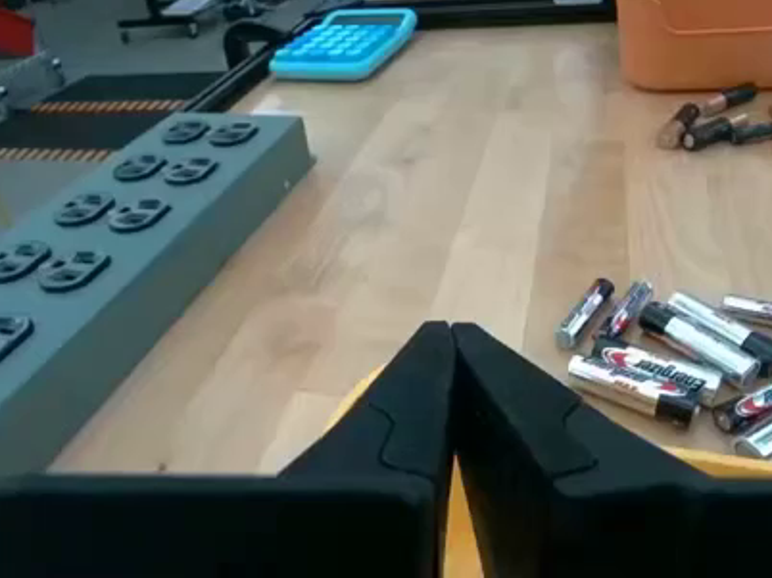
If I slice the image with a vertical cut through the gripper, which piece, right or left, would not contain the silver cylindrical battery seen at x=688, y=338? Return JSON.
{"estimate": "left"}
After the wrist spins the camera 180 degrees about its viewing axis, where does the thinner battery seen at x=623, y=385 appear, right or left? Return JSON.
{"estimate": "left"}
